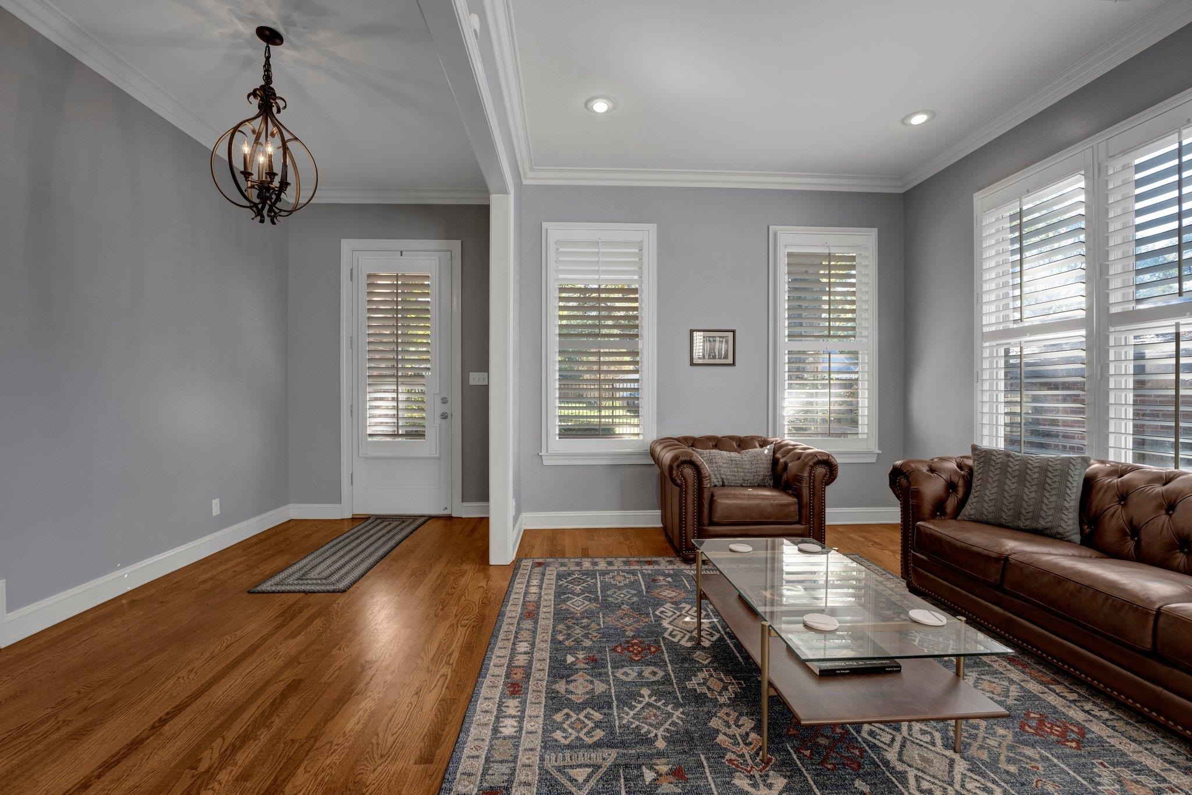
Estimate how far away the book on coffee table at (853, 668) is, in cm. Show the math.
Edges: (810, 668), (901, 665)
True span ≈ 28.8 cm
Apparent span = √((901 − 810)² + (668 − 665)²) = 91 px
Focal length ≈ 520 px
Distance = focal length × true span ÷ apparent span = 520 × 28.8 ÷ 91 = 164.6 cm
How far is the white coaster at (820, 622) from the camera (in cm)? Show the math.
Edges: (802, 617), (838, 625)
True span ≈ 11.3 cm
Apparent span = √((838 − 802)² + (625 − 617)²) = 37 px
Distance = focal length × true span ÷ apparent span = 520 × 11.3 ÷ 37 = 158.8 cm
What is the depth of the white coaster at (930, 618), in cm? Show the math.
Edges: (908, 613), (947, 622)
True span ≈ 12.7 cm
Apparent span = √((947 − 908)² + (622 − 613)²) = 40 px
Distance = focal length × true span ÷ apparent span = 520 × 12.7 ÷ 40 = 165.1 cm
